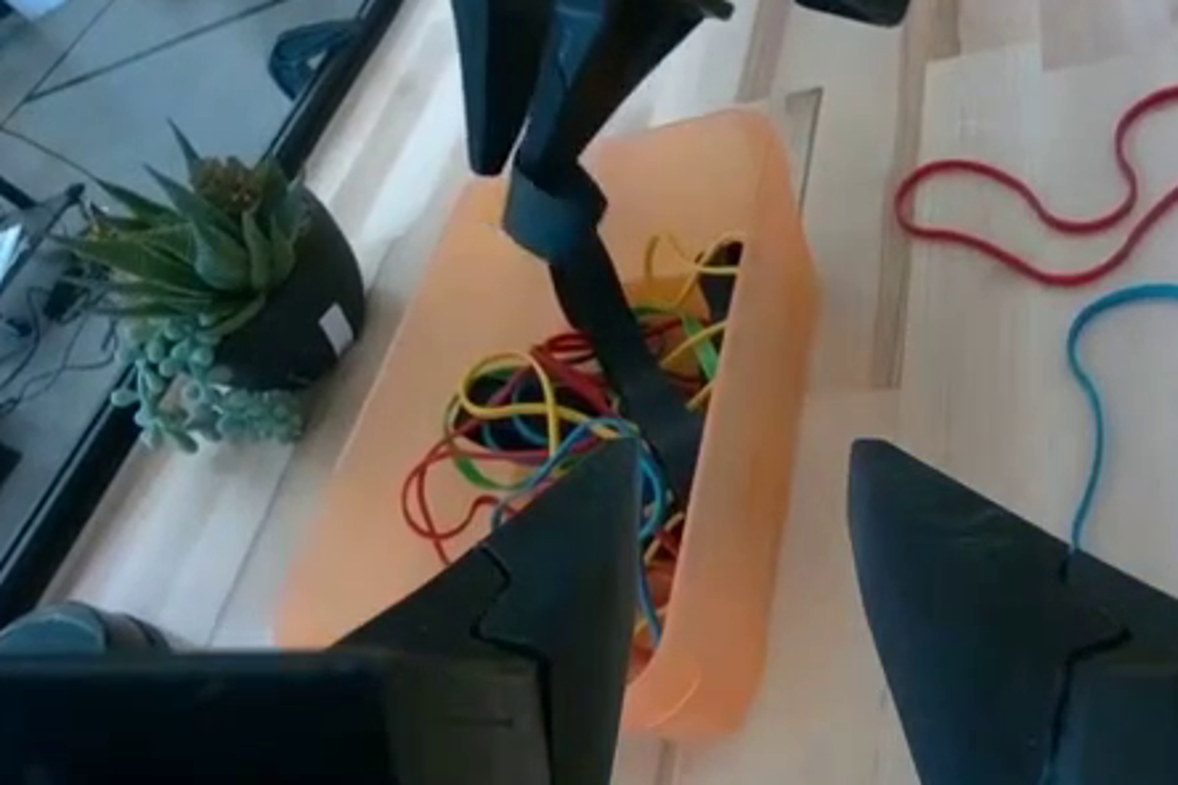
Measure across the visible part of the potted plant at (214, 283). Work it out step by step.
Actual size ≈ 12.9 cm
Edge pixels: (136, 420), (279, 171)
Apparent size = √((279 − 136)² + (420 − 171)²) = 287 px
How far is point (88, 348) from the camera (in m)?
2.469
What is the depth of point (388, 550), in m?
0.275
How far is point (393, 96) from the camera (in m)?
0.559
